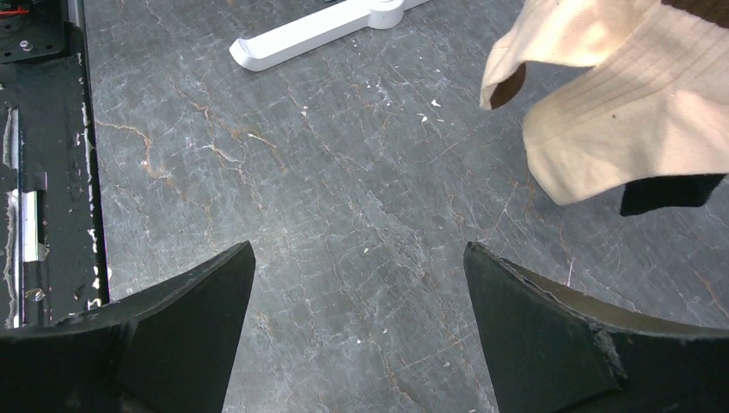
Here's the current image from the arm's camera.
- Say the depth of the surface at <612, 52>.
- 8 in
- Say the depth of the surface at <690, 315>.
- 13 in
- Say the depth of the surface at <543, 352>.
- 3 in
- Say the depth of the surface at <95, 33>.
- 17 in
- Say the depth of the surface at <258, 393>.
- 12 in
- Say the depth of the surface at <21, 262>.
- 13 in
